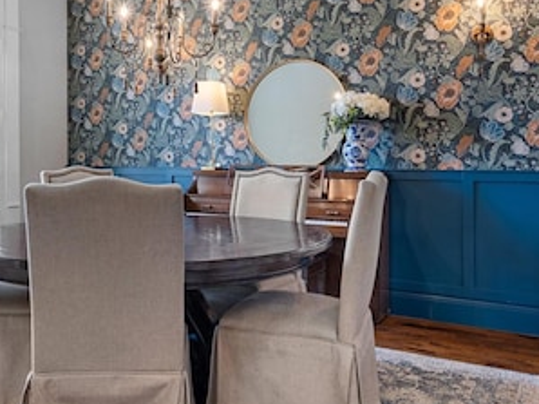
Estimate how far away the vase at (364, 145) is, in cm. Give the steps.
Edges: (367, 119), (353, 171)
Actual size: about 35.2 cm
Size in pixels = sqrt((367 - 353)^2 + (171 - 119)^2) = 54 px
Focal length: about 590 px
Depth = focal length * actual size / size in pixels = 590 * 35.2 / 54 = 384.6 cm
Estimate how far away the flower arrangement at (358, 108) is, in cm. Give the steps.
Edges: (326, 122), (390, 104)
Actual size: about 41.8 cm
Size in pixels = sqrt((390 - 326)^2 + (122 - 104)^2) = 66 px
Depth = focal length * actual size / size in pixels = 590 * 41.8 / 66 = 373.7 cm
